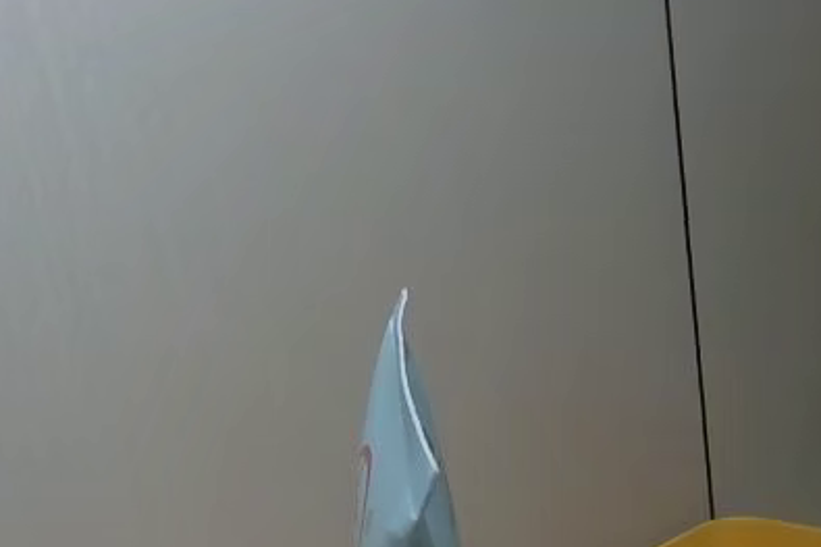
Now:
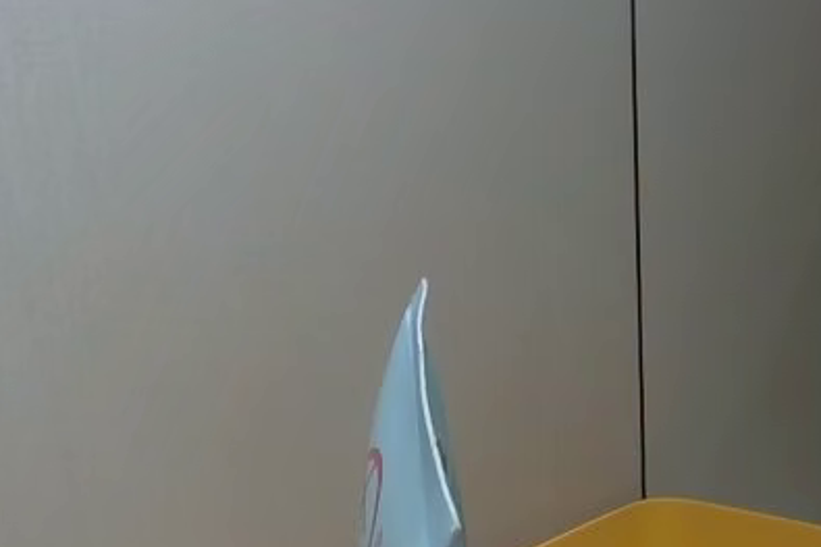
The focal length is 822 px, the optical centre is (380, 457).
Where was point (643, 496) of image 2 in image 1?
[711, 518]
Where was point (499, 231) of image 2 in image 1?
[549, 273]
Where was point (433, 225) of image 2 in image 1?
[484, 274]
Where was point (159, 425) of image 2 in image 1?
[234, 489]
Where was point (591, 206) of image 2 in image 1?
[639, 238]
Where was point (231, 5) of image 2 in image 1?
[279, 90]
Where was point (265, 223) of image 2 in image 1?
[322, 290]
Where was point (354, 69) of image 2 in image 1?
[398, 135]
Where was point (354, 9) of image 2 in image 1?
[395, 78]
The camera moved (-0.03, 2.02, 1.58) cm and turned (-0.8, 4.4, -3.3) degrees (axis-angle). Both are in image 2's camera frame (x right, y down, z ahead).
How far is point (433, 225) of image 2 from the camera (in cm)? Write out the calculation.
In image 1: (484, 274)
Lens distortion: small
Corrected for the turn = (484, 274) rotated by (0.8, -4.4, 3.3) degrees = (431, 268)
Shift in y = 268 - 225 = 43 px
Pixels from centre = 268 - 457 = -189 px
Depth = (focal length * move down - pixels from centre * move ahead) / shift = (822 * 2.02 - (-189) * 1.58) / 43 = (1660.44 - (-298.62)) / 43 = 1959.06 / 43 = 45.6 cm
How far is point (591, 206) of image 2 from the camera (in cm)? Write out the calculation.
In image 1: (639, 238)
Lens distortion: small
Corrected for the turn = (639, 238) rotated by (0.8, -4.4, 3.3) degrees = (584, 244)
Shift in y = 244 - 206 = 38 px
Pixels from centre = 244 - 457 = -213 px
Depth = (focal length * move down - pixels from centre * move ahead) / shift = (822 * 2.02 - (-213) * 1.58) / 38 = (1660.44 - (-336.54)) / 38 = 1996.98 / 38 = 52.6 cm
